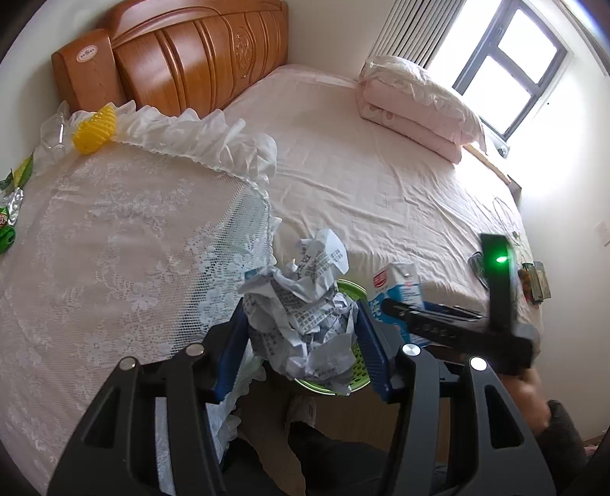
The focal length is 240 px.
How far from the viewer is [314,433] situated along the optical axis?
0.667m

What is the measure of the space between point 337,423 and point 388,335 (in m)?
1.043

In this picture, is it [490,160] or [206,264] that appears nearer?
[206,264]

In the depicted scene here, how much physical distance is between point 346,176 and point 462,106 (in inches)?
31.81

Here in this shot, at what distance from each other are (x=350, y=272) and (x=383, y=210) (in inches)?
10.58

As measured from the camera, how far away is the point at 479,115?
165.2 cm

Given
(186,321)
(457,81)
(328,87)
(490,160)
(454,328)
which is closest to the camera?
(454,328)

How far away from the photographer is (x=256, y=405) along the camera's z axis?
80.7cm

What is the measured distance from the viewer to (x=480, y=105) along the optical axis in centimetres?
158.6

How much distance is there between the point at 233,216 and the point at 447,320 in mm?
232

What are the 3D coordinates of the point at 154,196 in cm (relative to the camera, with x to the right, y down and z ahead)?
(-17.1, -5.9, 22.7)

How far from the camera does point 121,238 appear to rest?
19.5 centimetres

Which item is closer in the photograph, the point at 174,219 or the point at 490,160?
the point at 174,219

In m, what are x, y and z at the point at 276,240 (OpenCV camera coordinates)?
(-0.075, -0.020, 0.611)

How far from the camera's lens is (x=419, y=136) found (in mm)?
1041

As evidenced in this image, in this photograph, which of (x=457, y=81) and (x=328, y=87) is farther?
(x=457, y=81)

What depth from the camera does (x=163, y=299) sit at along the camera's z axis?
180 mm

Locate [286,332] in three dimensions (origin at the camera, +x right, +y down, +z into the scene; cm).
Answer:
(-0.7, 3.1, 8.2)

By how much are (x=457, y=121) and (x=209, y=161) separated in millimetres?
1199

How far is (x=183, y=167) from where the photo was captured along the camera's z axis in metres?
0.253

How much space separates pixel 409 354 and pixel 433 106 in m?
1.212

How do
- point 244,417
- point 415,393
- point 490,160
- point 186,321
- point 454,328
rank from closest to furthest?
point 415,393 < point 454,328 < point 186,321 < point 244,417 < point 490,160

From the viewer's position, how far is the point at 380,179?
83.2 cm
